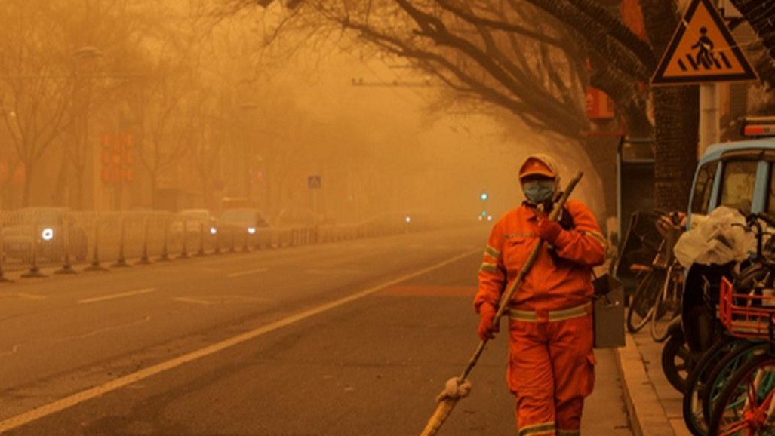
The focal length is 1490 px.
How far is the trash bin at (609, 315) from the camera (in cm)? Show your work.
Edge pixels: (607, 272), (610, 349)
True size ≈ 37.8 cm
Size in the image = sqrt((610 - 607)^2 + (349 - 272)^2) = 77 px
Distance = focal length * true size / size in the image = 1490 * 37.8 / 77 = 731.5 cm
